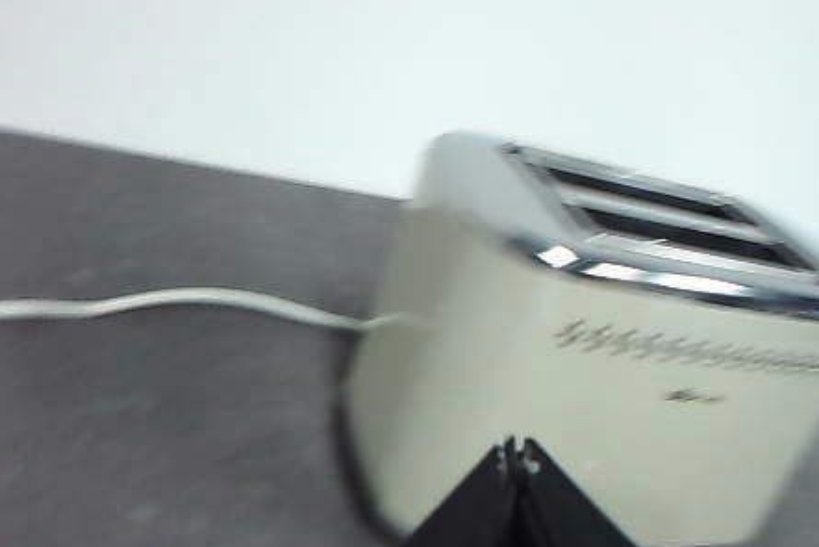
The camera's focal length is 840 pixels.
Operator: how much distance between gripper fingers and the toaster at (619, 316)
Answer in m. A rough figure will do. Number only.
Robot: 0.23
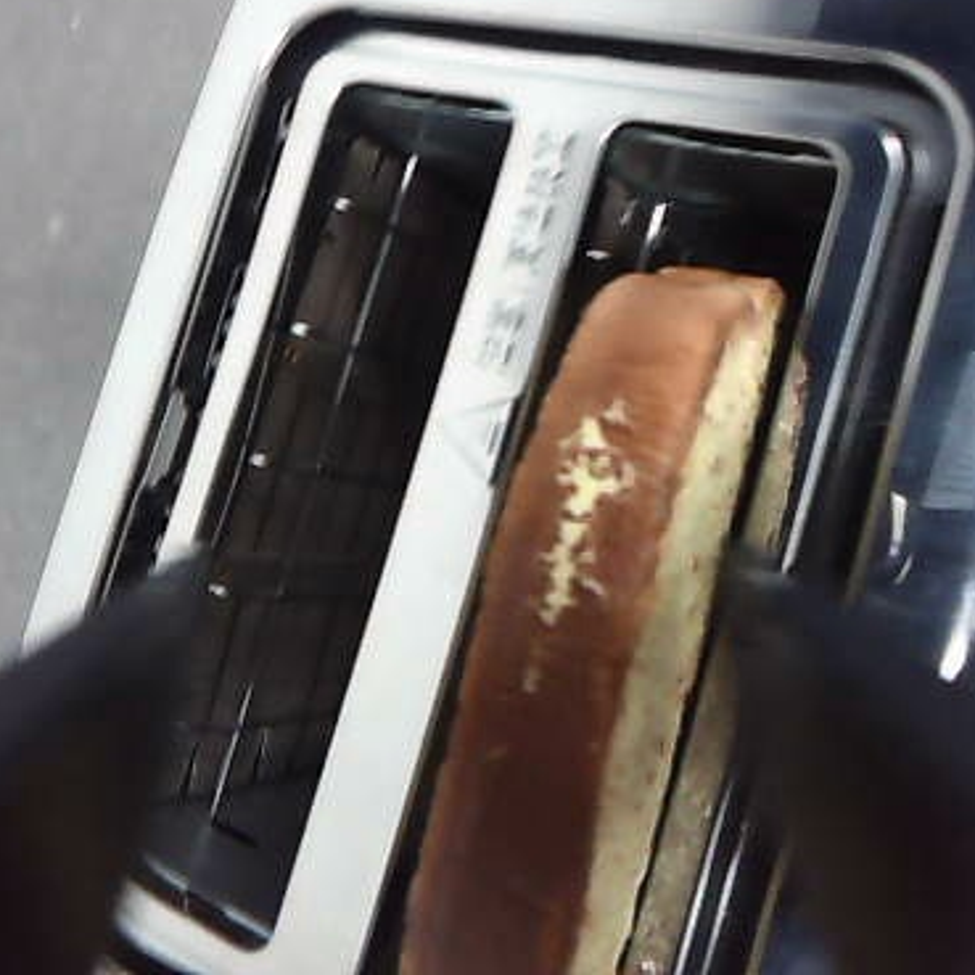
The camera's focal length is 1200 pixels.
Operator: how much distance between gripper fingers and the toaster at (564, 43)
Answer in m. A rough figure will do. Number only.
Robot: 0.10
